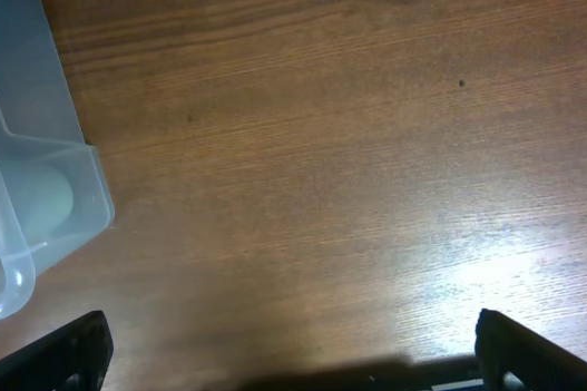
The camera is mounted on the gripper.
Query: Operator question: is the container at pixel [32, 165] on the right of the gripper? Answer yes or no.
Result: no
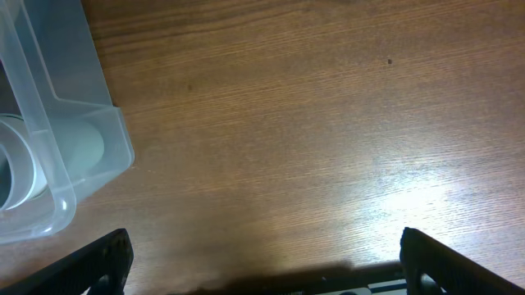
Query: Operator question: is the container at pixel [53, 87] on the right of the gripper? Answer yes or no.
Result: no
